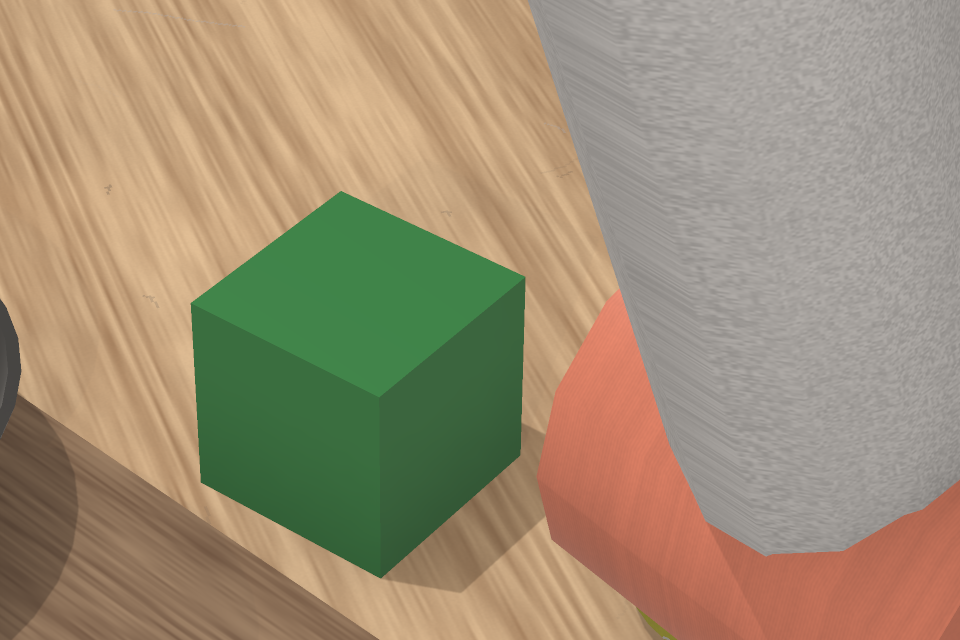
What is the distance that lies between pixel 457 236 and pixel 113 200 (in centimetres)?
9.2

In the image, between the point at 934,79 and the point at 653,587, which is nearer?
the point at 934,79

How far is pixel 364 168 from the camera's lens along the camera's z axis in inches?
33.19

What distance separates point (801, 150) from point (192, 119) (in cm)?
45.7

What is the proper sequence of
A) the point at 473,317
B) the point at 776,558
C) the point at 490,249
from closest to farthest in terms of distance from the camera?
the point at 776,558 → the point at 473,317 → the point at 490,249

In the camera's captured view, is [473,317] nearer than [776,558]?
No

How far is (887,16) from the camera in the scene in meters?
0.410

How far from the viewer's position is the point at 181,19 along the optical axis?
89.9 cm

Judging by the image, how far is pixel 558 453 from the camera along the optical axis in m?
0.533

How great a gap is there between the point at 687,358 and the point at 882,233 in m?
0.043

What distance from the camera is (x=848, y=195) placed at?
0.429 m

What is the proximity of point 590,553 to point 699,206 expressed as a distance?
0.403ft

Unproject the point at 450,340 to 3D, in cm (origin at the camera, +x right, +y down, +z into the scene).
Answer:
(-0.7, 0.5, 70.1)

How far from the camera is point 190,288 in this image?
0.801 metres

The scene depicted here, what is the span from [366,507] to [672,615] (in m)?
0.189

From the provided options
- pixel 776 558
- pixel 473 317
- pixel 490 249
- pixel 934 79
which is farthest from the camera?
pixel 490 249

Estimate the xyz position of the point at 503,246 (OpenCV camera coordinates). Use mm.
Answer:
(6, -19, 817)

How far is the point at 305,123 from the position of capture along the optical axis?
85.9 cm

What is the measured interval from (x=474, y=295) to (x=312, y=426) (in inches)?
1.87

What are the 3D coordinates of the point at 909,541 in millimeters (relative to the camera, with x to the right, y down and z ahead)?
(66, 34, 485)

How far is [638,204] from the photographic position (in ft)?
1.445

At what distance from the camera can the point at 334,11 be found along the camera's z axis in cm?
90.3
